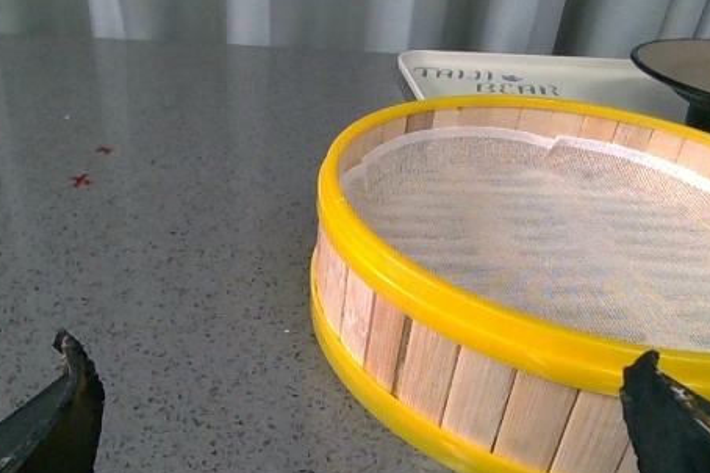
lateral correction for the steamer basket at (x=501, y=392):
Right
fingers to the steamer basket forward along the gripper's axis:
2.6 in
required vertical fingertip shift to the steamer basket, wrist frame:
Down by 2.6 in
